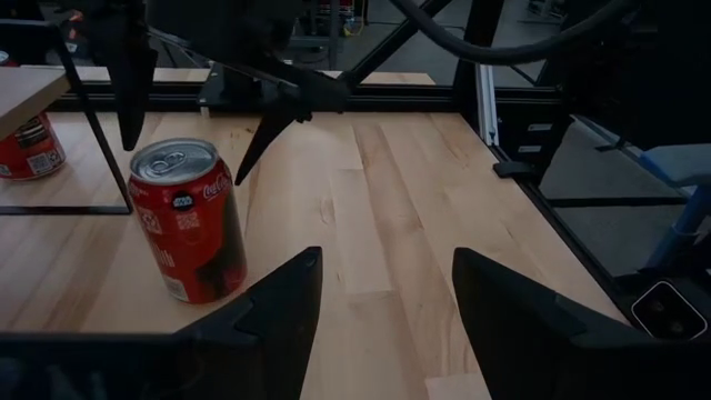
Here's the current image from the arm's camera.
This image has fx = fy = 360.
Prompt: How far is the surface at (277, 68) from where the picture was taken?
Response: 9.4 inches

Prompt: How far from the camera would you say the surface at (439, 268) is?
Response: 13.4 inches

Prompt: what is distance of the surface at (46, 263) to the camera
Response: 12.2 inches

Prompt: Which is nearest the camera out of the surface at (609, 167) and the surface at (154, 126)?
Response: the surface at (154, 126)

Prompt: Depth to the surface at (209, 257), please.
Response: 10.1 inches

Prompt: Distance of the surface at (163, 329) from the lens?
Response: 10.7 inches

